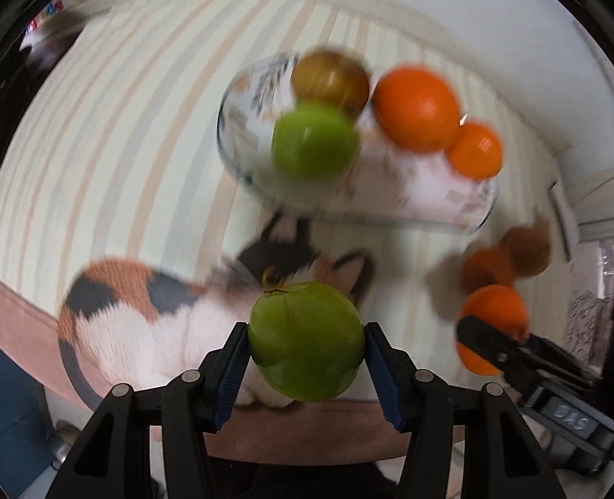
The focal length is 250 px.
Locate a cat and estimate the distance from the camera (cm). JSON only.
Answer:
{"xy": [148, 311], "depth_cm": 16.5}

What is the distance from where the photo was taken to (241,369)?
9.6 centimetres

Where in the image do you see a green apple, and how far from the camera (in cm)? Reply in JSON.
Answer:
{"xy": [305, 339], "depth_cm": 9.3}

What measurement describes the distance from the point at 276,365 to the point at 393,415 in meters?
0.052

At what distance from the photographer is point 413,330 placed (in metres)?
0.207

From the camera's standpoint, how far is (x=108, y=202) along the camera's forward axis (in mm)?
166

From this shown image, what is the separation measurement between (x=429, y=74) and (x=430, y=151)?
0.068m

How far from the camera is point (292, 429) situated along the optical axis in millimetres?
176

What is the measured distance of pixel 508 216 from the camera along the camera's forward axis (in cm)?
25.4

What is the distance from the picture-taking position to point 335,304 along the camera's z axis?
0.103 m

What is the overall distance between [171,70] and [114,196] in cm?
14.6

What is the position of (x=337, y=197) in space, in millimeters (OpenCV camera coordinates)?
(24, -41, 193)

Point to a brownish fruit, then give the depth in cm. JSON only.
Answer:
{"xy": [330, 80], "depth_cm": 14.7}

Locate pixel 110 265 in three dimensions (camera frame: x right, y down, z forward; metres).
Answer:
(-0.163, 0.011, 0.161)

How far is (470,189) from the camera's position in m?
0.218

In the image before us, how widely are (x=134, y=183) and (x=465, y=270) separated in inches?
11.74

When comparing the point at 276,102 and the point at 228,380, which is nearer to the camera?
the point at 228,380

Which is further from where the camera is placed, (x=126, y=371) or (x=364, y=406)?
(x=364, y=406)

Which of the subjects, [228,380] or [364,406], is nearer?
[228,380]

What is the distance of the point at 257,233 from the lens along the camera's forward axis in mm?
189

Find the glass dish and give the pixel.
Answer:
(238,155)
